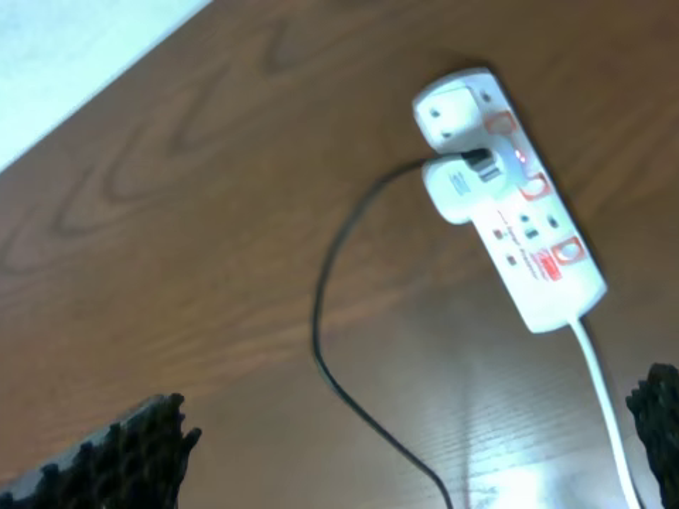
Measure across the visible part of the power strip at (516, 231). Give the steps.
Physical span ≈ 21.3 cm
Endpoints: (435, 82), (567, 324)
Apparent span = √((567 − 435)² + (324 − 82)²) = 276 px
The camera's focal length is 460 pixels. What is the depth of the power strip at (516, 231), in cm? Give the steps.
Depth = focal length × physical span / apparent span = 460 × 21.3 / 276 = 35.5 cm
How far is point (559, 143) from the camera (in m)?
0.36
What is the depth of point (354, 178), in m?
0.41
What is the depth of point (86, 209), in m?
0.52
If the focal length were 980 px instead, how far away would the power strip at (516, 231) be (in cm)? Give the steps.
Depth = focal length × physical span / apparent span = 980 × 21.3 / 276 = 75.6 cm
